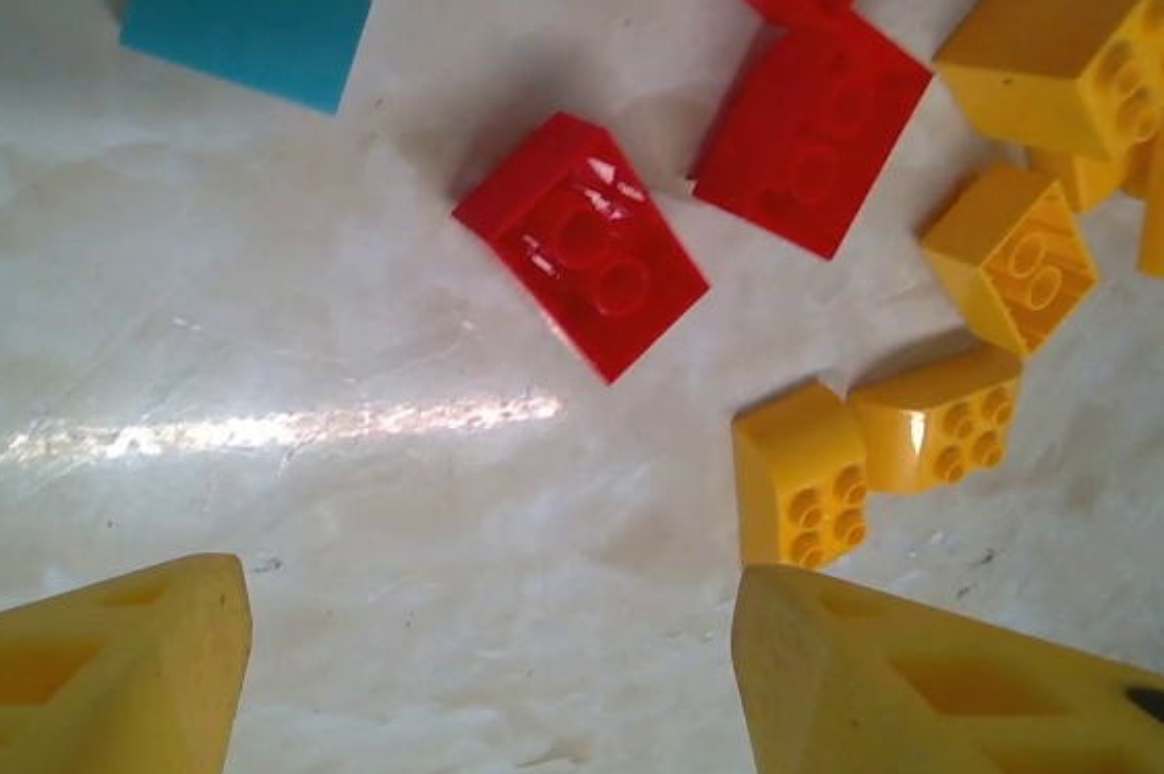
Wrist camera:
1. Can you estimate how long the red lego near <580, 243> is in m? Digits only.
0.05
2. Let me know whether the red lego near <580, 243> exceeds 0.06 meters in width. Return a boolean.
false
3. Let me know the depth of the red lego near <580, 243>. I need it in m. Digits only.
0.16
